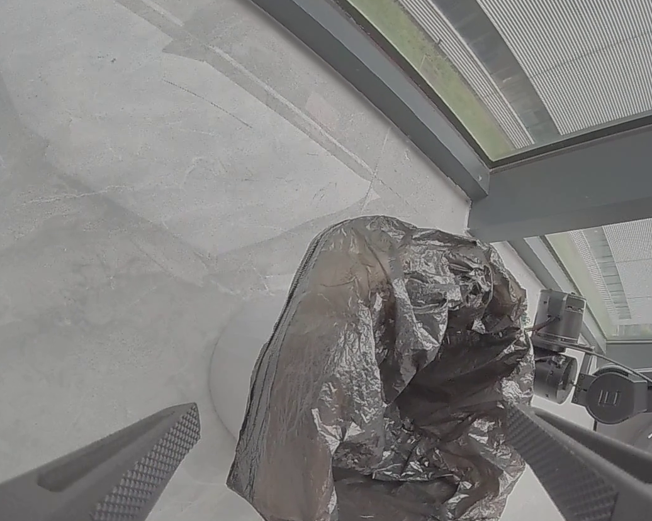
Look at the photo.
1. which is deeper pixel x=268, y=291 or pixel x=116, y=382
pixel x=268, y=291
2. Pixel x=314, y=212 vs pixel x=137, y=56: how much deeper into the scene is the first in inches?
5.0
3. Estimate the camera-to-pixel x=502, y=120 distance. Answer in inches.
20.5
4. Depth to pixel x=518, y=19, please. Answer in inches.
13.4
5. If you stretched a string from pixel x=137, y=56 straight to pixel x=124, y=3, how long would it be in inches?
3.0
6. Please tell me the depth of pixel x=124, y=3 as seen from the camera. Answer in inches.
10.9
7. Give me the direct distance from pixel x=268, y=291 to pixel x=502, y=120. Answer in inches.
20.0
